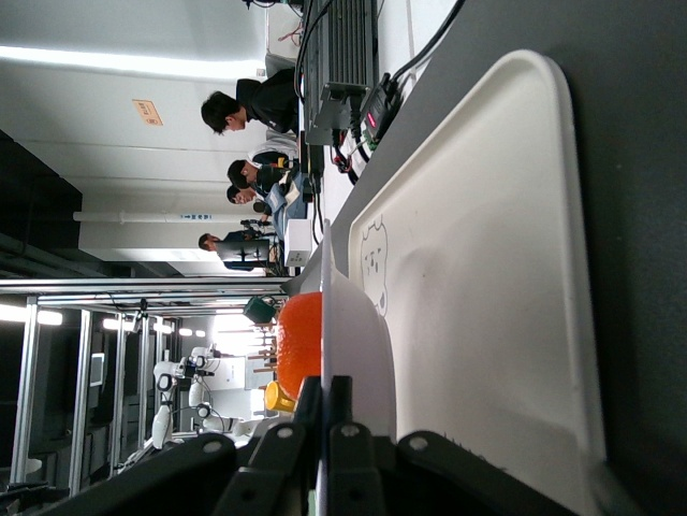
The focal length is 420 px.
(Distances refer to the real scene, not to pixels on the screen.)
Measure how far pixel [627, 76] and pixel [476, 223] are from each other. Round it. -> 10 cm or so.
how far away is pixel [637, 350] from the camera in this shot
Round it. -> Close to 13 cm.
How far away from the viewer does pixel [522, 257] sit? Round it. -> The camera is 18 cm from pixel [522, 257].
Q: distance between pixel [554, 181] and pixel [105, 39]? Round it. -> About 364 cm.
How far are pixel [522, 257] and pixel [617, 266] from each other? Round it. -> Best guess: 5 cm.
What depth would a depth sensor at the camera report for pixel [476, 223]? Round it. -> Looks like 22 cm.
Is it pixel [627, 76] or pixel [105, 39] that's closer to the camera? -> Pixel [627, 76] is closer.
